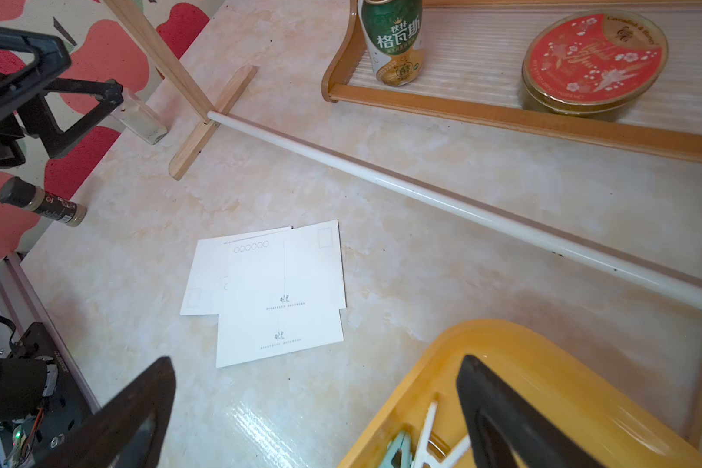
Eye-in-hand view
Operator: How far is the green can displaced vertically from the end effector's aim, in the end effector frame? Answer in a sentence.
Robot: On the wrist cam picture, the green can is away from where the fingers aim, vertically, by 12.5 cm up.
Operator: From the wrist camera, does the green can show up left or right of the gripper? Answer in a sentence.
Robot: To bring the tool in line with the green can, nudge it right.
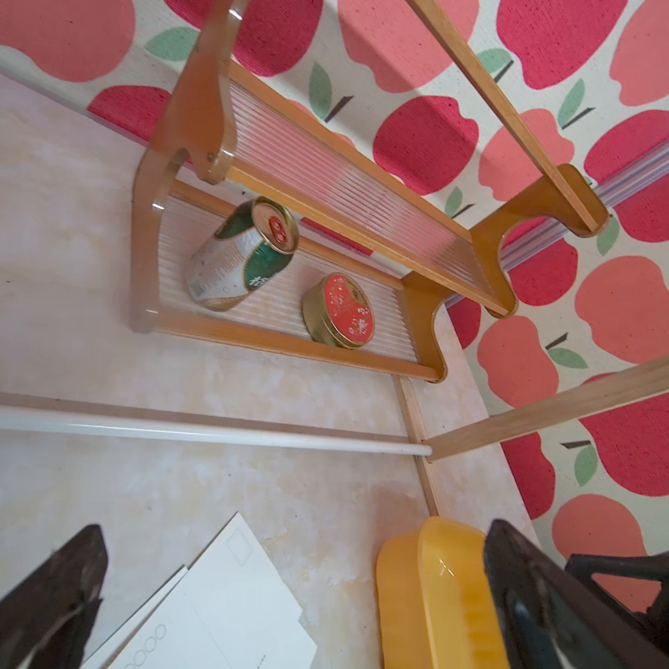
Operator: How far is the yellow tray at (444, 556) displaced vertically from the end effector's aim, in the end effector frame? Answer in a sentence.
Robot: On the wrist cam picture, the yellow tray is away from where the fingers aim, vertically, by 32.9 cm down.
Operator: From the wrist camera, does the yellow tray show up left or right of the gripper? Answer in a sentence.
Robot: To bring the tool in line with the yellow tray, nudge it right.
